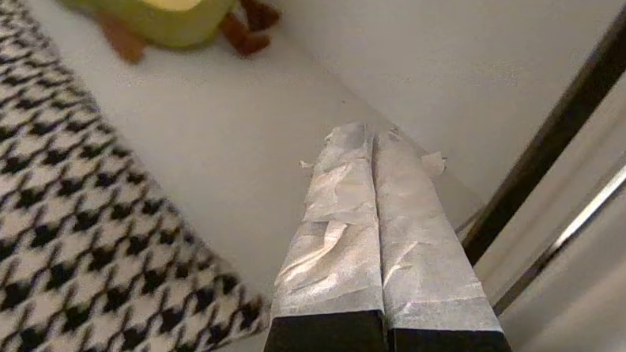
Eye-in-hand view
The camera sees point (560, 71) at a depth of 38.4 centimetres.
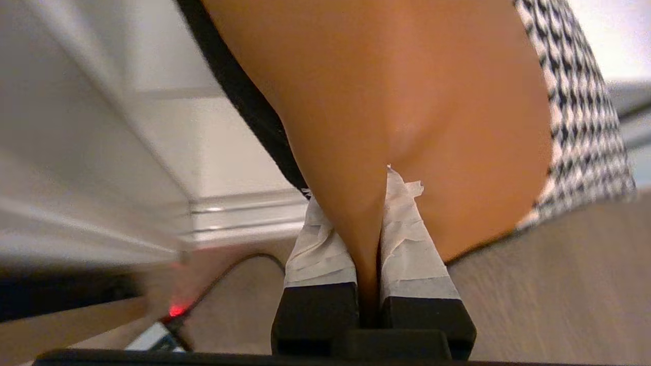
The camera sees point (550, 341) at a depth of 90.7 centimetres.
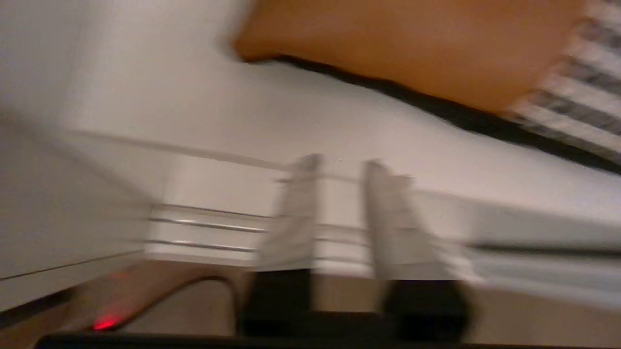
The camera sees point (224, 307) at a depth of 66.9 centimetres.
